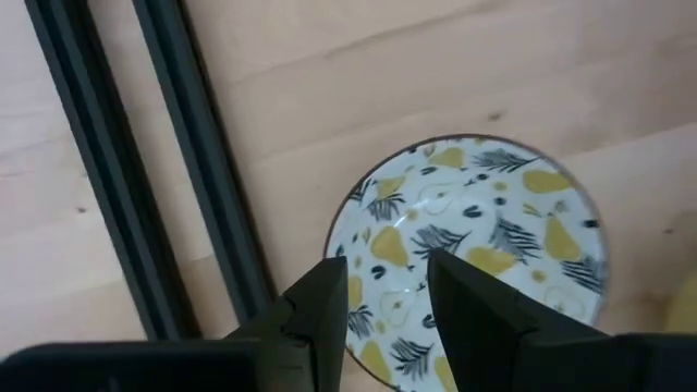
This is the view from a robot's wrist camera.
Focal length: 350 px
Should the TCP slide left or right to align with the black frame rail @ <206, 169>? left
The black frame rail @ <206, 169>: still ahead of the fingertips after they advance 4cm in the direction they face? yep
